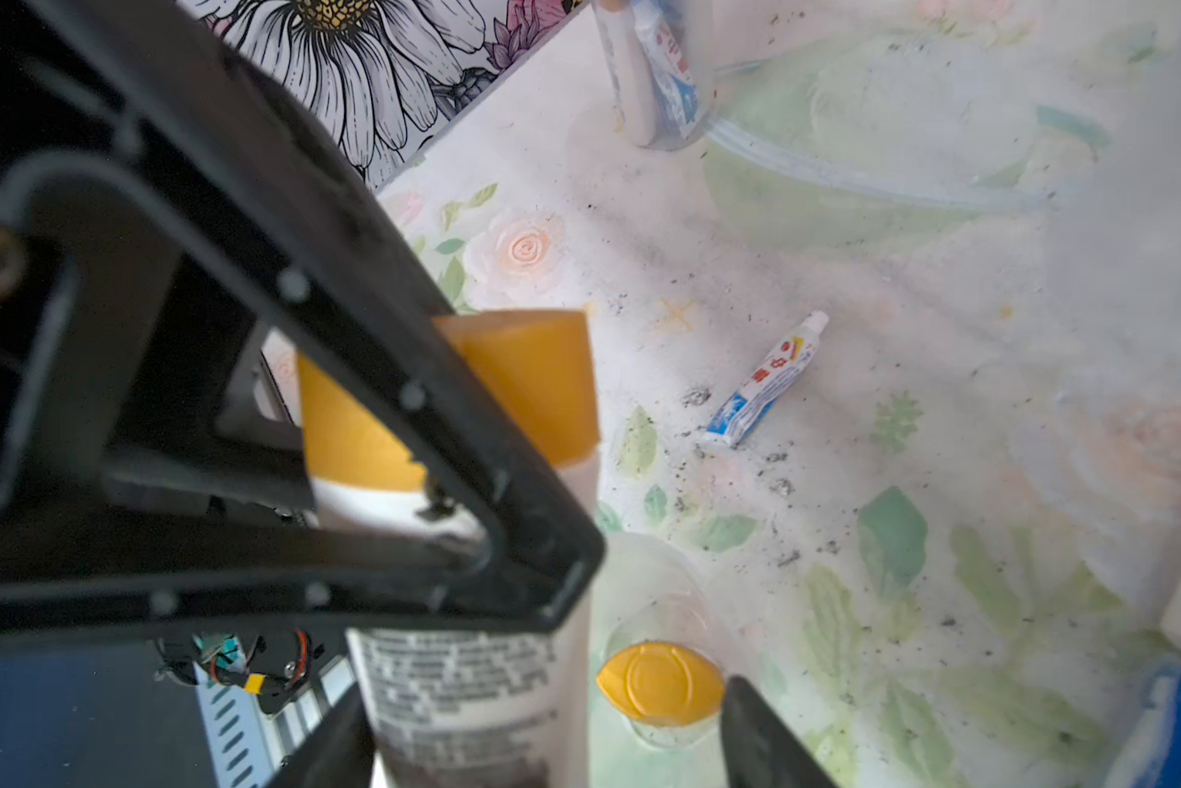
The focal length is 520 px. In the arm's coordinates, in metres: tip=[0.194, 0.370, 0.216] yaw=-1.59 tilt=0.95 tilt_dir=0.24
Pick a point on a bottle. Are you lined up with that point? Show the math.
Bottle: at (460, 691)
Spot straight below the gripper: (548, 701)
Offset right in the picture: about -0.001 m
Offset up in the picture: about 0.002 m
Picture right, in the arm's axes = (cos(yaw), sin(yaw)) = (cos(-1.59), sin(-1.59)) = (-0.019, -1.000)
Picture up, in the arm's axes = (-sin(yaw), cos(yaw)) = (1.000, -0.019)
Move = offset right * picture right + offset up * picture up = -0.001 * (-0.019, -1.000) + 0.002 * (1.000, -0.019) = (0.002, 0.001) m
Target = tip + move = (0.194, 0.370) + (0.002, 0.001) = (0.196, 0.371) m
Distance to move = sqrt(0.002^2 + 0.001^2) = 0.002 m
Lined up (within 0.02 m)? 0.002 < 0.02, so yes
